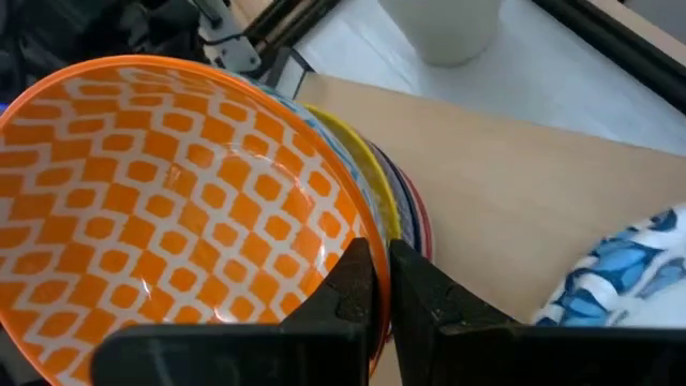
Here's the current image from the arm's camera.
Operator: depth of pixel (611, 225)
Report lengths in centimetres.
Robot: roughly 18.6 cm
Operator: Depth check: is pixel (403, 54) in front of the bowl at (183, 204) from the camera's point of view?
Robot: no
Operator: how far is the bowl at (183, 204) from pixel (413, 358) in real life
Report lengths in centimetres.
Robot: roughly 11.6 cm
Operator: pixel (138, 53) or pixel (413, 358) nearer to camera
Robot: pixel (413, 358)
Operator: farther from camera: pixel (149, 27) or pixel (61, 194)?
Robot: pixel (149, 27)
